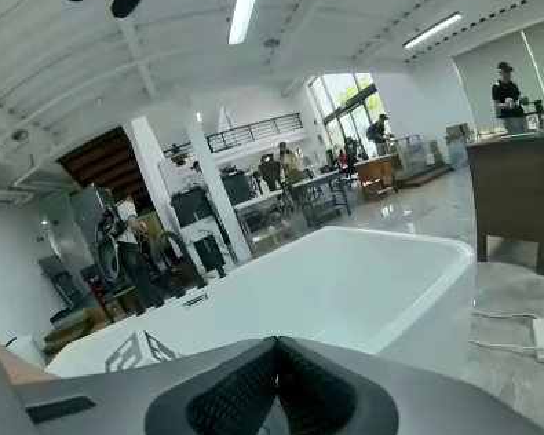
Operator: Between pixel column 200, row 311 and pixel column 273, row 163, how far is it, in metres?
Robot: 3.240
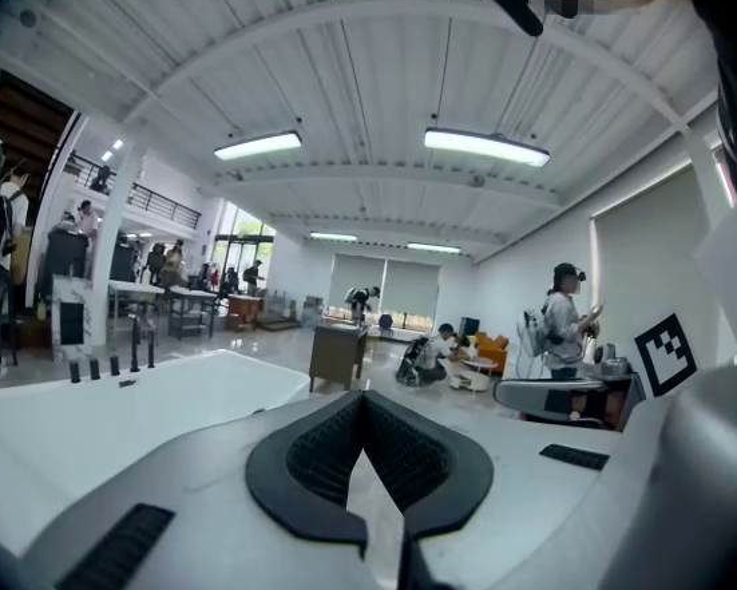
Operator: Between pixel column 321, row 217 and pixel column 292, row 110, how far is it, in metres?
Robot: 2.908
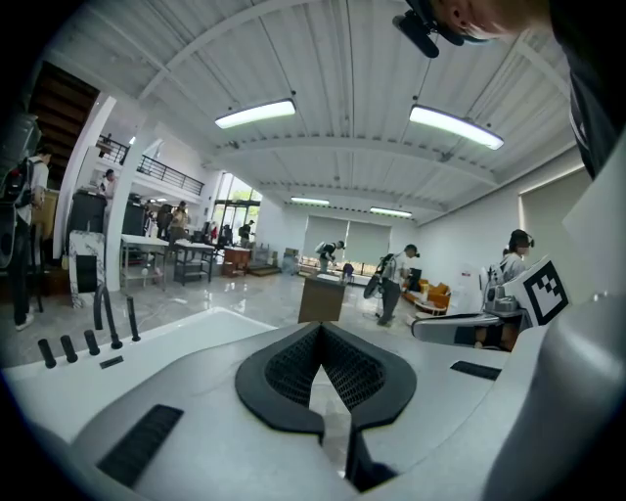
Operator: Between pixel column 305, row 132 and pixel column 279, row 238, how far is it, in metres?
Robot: 3.761
